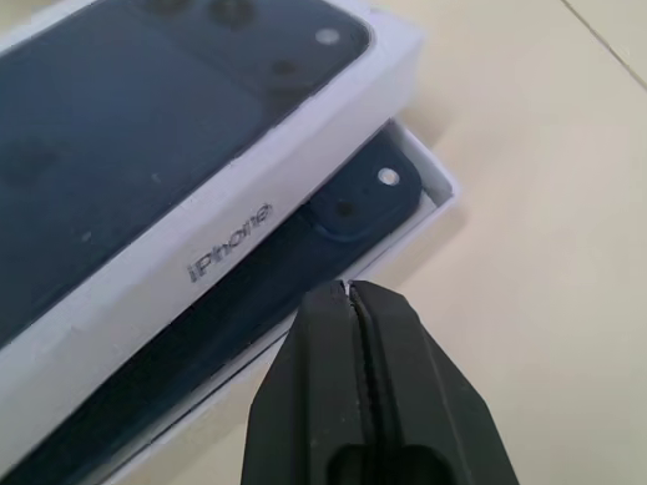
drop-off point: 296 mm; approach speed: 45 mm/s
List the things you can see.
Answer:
A white box lid with a phone pictured on it, a white box base holding a dark blue phone, and a black gripper over a pale surface.
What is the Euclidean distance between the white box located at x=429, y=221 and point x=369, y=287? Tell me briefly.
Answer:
It comes to 9.6cm.
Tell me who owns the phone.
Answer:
The photo can't tell me that.
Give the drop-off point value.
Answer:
296 mm
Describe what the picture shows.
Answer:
A black gripper is positioned beside a partly opened white iPhone box on a pale surface, with a dark blue phone visible inside.
